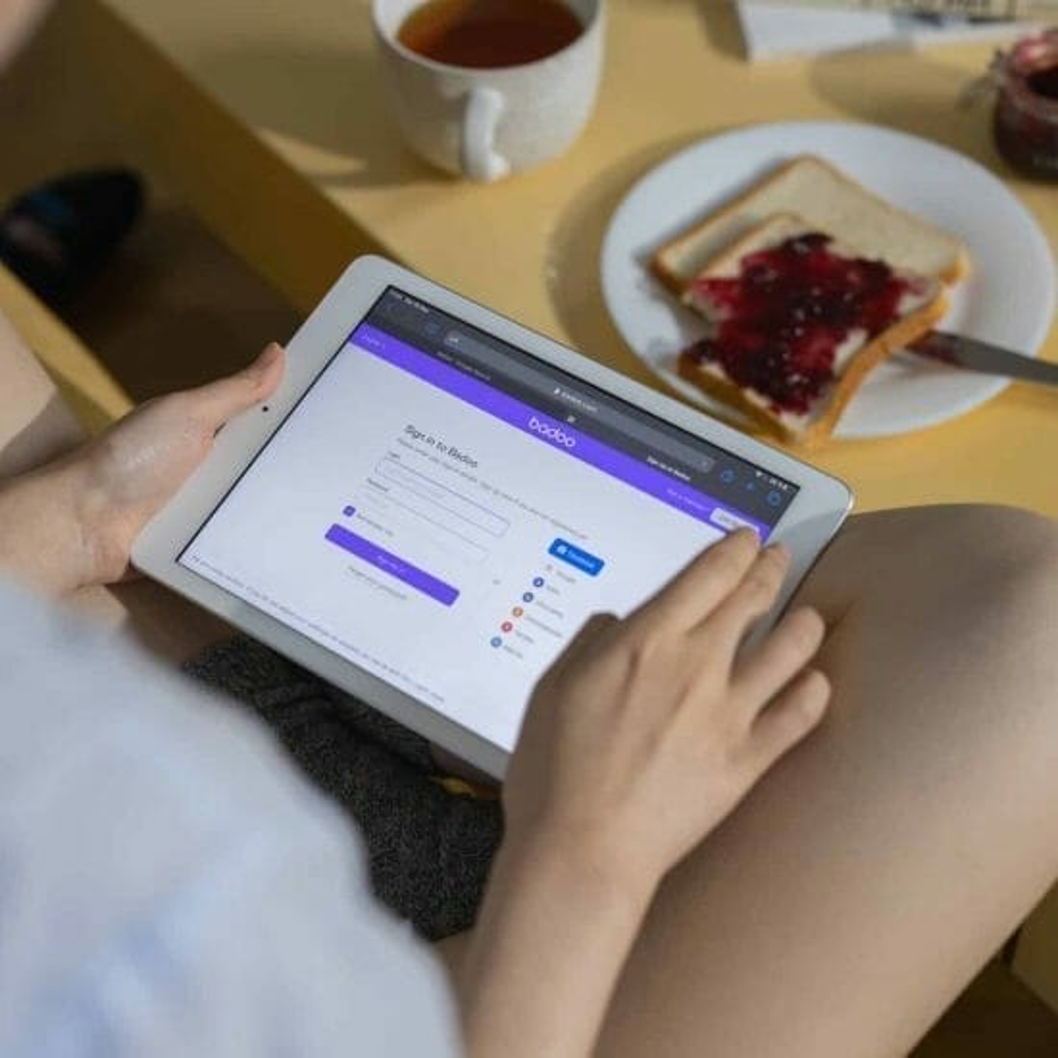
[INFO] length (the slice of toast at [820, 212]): 5.4 in
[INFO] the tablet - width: 7.5 in
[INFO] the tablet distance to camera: 37.7 in
